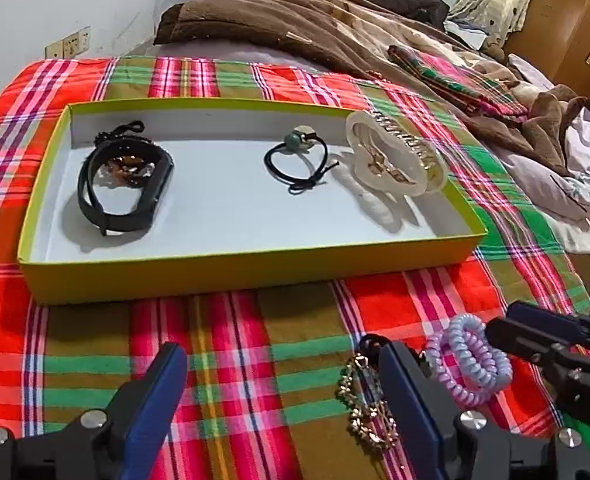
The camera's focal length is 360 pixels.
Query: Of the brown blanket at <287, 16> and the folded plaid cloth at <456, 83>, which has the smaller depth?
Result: The brown blanket.
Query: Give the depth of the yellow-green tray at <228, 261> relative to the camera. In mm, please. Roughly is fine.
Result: 157 millimetres.
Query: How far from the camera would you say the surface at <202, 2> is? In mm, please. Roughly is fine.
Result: 476 millimetres.
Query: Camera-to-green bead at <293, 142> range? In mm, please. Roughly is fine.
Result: 277 millimetres.
